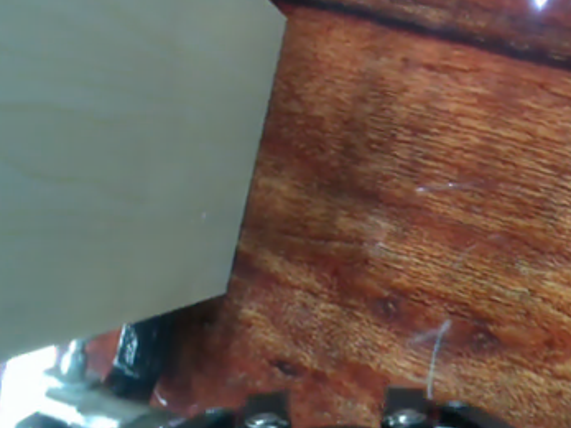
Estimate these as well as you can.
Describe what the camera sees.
The camera looks closely at a dark reddish-brown wooden surface with visible grain and a few pale scratches. A plain, pale object with straight edges fills the upper left. Blurry dark and metallic parts show along the bottom edge, with a bright patch in the lower left corner.
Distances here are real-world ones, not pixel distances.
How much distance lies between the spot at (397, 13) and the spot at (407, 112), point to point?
58 mm.
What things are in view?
A wooden surface, a pale flat-sided object, and blurry dark and metallic parts.
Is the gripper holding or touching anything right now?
No, the gripper parts at the bottom edge don't appear to be holding anything.
